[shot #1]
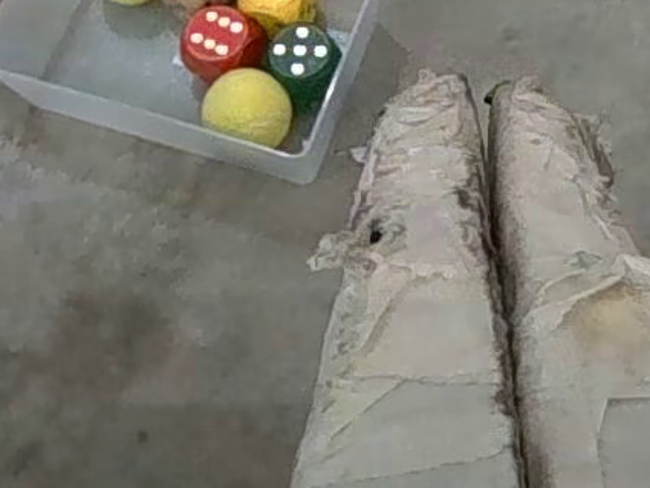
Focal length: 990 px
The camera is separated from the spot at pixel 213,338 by 71.7 cm.
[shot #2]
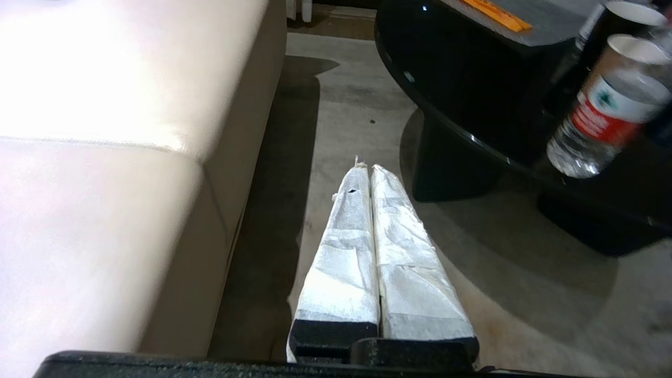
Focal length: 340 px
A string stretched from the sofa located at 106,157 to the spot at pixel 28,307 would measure 19.4 cm.
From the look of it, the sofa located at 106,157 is 41.7 cm from the camera.
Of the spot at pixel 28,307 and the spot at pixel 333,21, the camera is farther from the spot at pixel 333,21.
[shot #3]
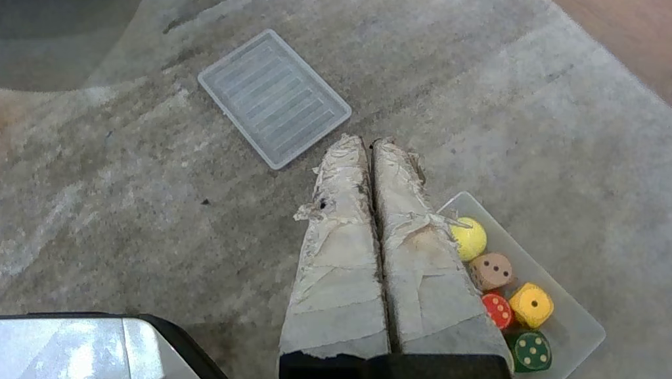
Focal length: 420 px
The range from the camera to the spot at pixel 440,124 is 76.5 cm.
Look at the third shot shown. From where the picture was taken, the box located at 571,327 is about 59.1 cm away.
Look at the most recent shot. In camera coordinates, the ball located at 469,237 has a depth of 62.6 cm.
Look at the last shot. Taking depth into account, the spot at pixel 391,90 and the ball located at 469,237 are 32.4 cm apart.
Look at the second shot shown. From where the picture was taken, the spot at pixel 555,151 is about 44.9 cm away.
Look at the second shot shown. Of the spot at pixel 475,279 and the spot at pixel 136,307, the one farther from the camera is the spot at pixel 475,279.
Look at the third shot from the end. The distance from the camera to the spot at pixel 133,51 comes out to 80.0 cm.
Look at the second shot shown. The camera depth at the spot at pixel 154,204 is 38.1 cm.
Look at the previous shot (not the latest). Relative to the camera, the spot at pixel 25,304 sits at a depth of 28.6 cm.
